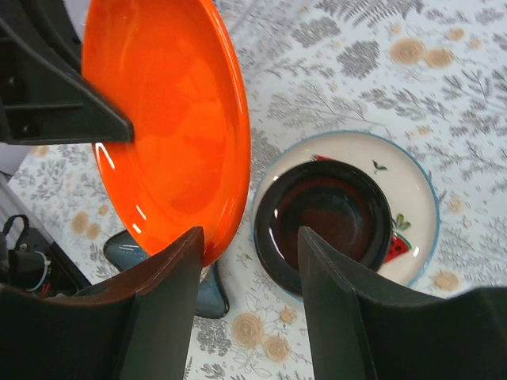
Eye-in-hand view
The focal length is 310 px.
> To be at the black bowl at [329, 197], must the orange-red plate at [159, 57] go farther from the camera or closer to it?
farther
> Going by the photo, to move the black bowl at [329, 197] to where the orange-red plate at [159, 57] is, would you go right or left?
left
> in the picture, is the orange-red plate at [159, 57] down or up relative to the black bowl at [329, 197]?
up
